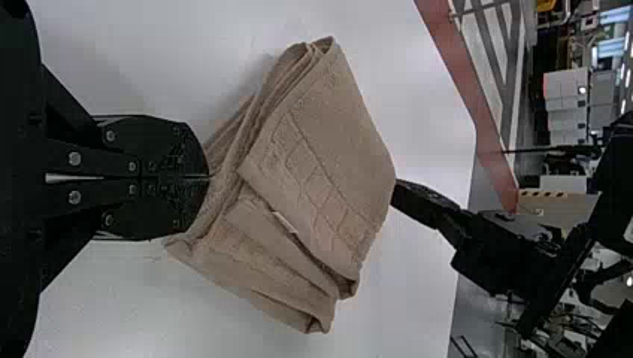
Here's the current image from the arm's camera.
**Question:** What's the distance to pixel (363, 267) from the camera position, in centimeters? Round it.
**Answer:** 40 cm

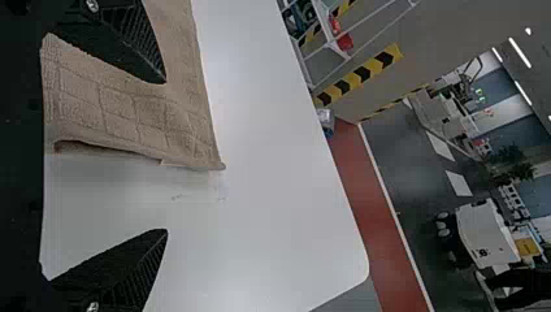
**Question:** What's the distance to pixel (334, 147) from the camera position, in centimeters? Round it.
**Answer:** 246 cm

